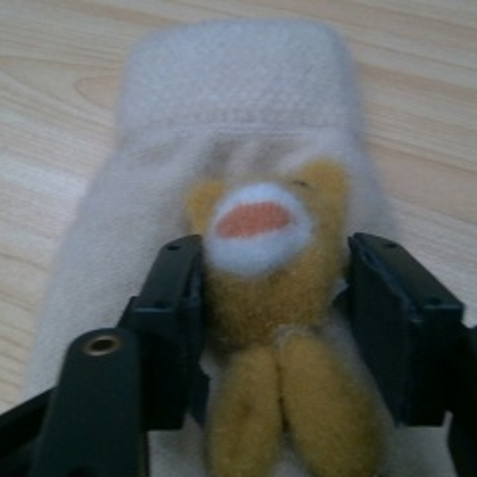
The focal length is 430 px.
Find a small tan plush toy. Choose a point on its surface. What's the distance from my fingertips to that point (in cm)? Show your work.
Where the fingertips would meet: pixel (273, 271), depth ≈ 11.2 cm
Small tan plush toy: pixel (267, 223), depth ≈ 8.2 cm
Forward = object depth − fingertip depth = 8.2 − 11.2 = -3.0 cm
Right of the fingertips ≈ -0.4 cm
Down from the fingertips ≈ -1.1 cm
Distance = √(forward² + right² + down²) = √((-3.0)² + (-0.4)² + (-1.1)²) = 3.2 cm
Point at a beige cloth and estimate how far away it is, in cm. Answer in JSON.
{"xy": [239, 102], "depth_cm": 12.7}
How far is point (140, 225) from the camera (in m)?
0.101
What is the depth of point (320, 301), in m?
0.083
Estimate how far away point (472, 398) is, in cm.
6.3
